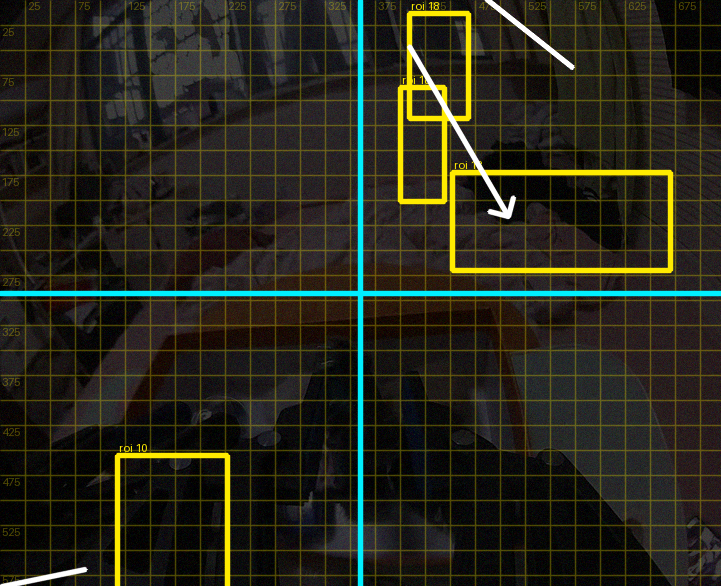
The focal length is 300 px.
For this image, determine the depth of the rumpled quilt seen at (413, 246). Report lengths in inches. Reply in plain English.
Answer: In camera coordinates, the rumpled quilt seen at (413, 246) has a depth of 24.8 inches.
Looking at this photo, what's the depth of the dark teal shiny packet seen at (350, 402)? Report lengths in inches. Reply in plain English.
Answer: Along the camera's viewing axis, the dark teal shiny packet seen at (350, 402) is 4.5 inches out.
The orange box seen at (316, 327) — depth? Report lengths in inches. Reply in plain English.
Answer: Seen from the camera, the orange box seen at (316, 327) lies at a depth of 7.1 inches.
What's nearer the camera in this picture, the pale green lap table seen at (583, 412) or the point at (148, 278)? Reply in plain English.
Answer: Of the pale green lap table seen at (583, 412) and the point at (148, 278), nearest the camera position is the pale green lap table seen at (583, 412).
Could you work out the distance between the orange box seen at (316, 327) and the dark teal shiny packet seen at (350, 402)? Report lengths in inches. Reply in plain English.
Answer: distance from the orange box seen at (316, 327) to the dark teal shiny packet seen at (350, 402) is roughly 2.9 inches
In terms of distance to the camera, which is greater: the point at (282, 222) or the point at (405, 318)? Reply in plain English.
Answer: Of the point at (282, 222) and the point at (405, 318), the camera is farther from the point at (282, 222).
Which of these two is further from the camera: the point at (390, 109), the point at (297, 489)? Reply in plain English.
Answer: Of the point at (390, 109) and the point at (297, 489), the one with the larger depth is the point at (390, 109).
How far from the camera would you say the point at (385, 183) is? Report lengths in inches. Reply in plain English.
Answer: The depth of the point at (385, 183) is 49.3 inches.
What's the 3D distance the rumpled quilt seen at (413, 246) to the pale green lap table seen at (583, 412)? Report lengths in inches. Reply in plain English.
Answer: The distance from the rumpled quilt seen at (413, 246) to the pale green lap table seen at (583, 412) is 20.2 inches.
